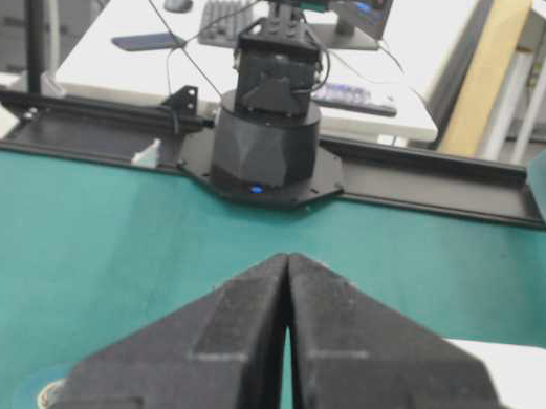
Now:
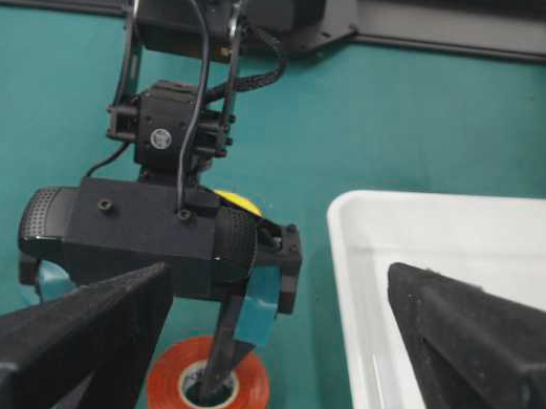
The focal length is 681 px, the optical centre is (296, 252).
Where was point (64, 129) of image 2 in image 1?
[68, 263]
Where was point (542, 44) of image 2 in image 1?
[511, 208]
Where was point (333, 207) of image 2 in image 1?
hidden
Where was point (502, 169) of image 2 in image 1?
[478, 317]
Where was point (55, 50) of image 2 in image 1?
[64, 194]
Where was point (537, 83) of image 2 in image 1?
[508, 242]
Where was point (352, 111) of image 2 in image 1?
[338, 259]
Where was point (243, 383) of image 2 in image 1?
out of view
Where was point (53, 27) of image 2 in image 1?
[65, 174]
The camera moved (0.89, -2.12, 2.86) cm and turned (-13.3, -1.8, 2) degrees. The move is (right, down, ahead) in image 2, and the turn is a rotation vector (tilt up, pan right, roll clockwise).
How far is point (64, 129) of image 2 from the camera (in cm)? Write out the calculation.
In image 1: (68, 263)
Lens distortion: small
Corrected for the turn = (68, 263) rotated by (13.3, 1.8, -2) degrees = (85, 111)
Disparity in x = 85 − 64 = 21 px
Pixels from centre = 85 − 296 = -211 px
Depth = (focal length × move right − pixels from centre × move ahead) ÷ disparity = (681 × 0.89 − (-211) × 2.86) ÷ 21 = (606.09 − (-603.46)) ÷ 21 = 1209.55 ÷ 21 = 57.6 cm
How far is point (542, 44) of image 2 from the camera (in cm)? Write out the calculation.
In image 1: (511, 208)
Lens distortion: small
Corrected for the turn = (511, 208) rotated by (13.3, 1.8, -2) degrees = (541, 34)
Disparity in y = 34 − 44 = -10 px
Pixels from centre = 34 − 252 = -218 px
Depth = (focal length × move down − pixels from centre × move ahead) ÷ disparity = (681 × (-2.12) − (-218) × 2.86) ÷ (-10) = (-1443.72 − (-623.48)) ÷ (-10) = -820.24 ÷ (-10) = 82.0 cm
